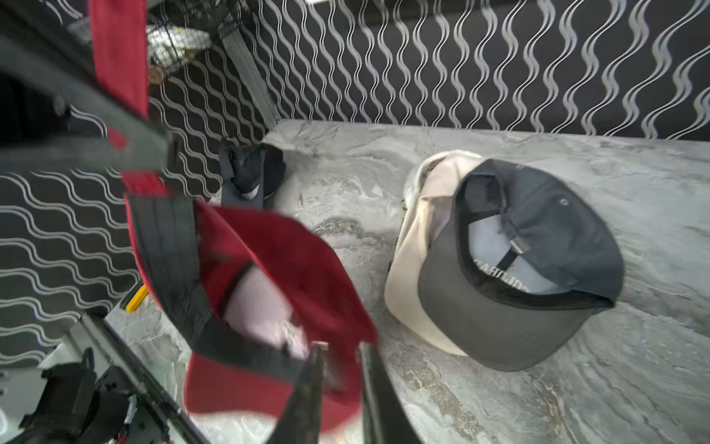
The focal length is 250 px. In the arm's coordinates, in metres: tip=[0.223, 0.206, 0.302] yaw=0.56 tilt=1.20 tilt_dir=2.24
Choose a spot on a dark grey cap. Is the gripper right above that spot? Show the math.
Dark grey cap: pixel (523, 267)
Going straight down, the gripper lands at: (407, 422)
Error right in the picture: about 0.180 m
Error up in the picture: about 0.149 m
Picture right, in the arm's axes = (cos(yaw), sin(yaw)) = (cos(0.56), sin(0.56)) = (0.847, 0.531)
Picture up, in the arm's axes = (-sin(yaw), cos(yaw)) = (-0.531, 0.847)
Move = error right * picture right + error up * picture up = 0.180 * (0.847, 0.531) + 0.149 * (-0.531, 0.847) = (0.073, 0.222) m
Target = tip + move = (0.223, 0.206) + (0.073, 0.222) = (0.296, 0.428) m
Length of the move = sqrt(0.073^2 + 0.222^2) = 0.234 m
Lined up (within 0.02 m)? 0.234 >= 0.02, so no
